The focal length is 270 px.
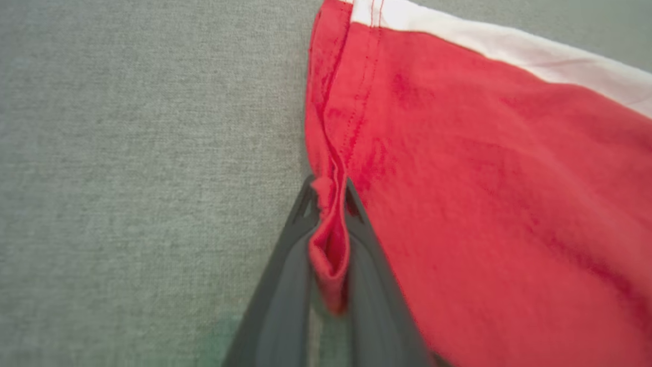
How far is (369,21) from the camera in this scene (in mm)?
150

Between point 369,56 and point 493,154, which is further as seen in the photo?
point 369,56

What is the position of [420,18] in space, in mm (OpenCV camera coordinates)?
(56, -98, 156)

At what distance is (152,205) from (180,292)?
3.2 centimetres

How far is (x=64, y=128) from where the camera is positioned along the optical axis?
0.101 metres

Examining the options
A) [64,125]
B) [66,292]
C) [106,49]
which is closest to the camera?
[66,292]

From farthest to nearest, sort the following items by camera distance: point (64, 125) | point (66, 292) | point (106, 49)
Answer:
point (106, 49), point (64, 125), point (66, 292)

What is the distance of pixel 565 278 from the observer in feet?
0.330

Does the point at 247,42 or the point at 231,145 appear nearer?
the point at 231,145

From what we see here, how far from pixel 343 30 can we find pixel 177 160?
11.0cm

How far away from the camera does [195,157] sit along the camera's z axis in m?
0.104

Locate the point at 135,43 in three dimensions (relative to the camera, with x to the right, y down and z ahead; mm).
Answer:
(-94, -69, 125)

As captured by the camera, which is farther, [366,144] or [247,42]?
[247,42]

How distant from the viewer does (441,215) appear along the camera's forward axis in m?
0.107

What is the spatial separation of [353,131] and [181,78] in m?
0.083

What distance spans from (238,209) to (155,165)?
1.44 inches

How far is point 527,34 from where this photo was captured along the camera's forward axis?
6.34 inches

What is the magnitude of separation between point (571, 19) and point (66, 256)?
14.35 inches

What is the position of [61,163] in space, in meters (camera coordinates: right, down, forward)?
(-0.099, -0.007, 0.095)

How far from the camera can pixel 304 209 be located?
0.284 feet

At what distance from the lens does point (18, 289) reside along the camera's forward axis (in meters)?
0.078

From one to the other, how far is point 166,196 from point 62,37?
109mm

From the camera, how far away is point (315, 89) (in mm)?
124
